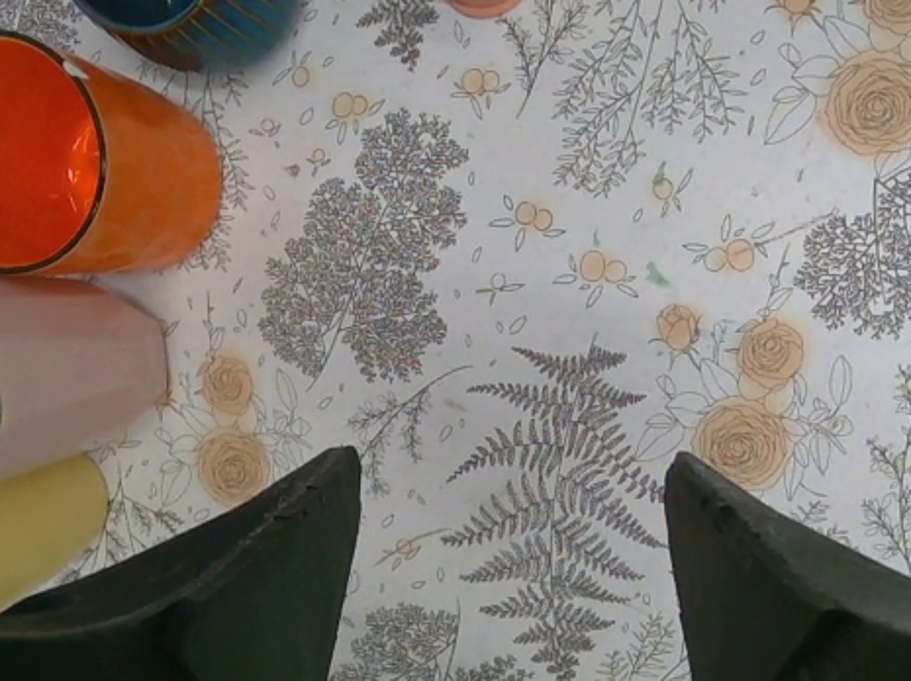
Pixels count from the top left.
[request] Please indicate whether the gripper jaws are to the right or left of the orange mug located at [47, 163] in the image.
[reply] right
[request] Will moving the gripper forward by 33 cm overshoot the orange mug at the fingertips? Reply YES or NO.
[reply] YES
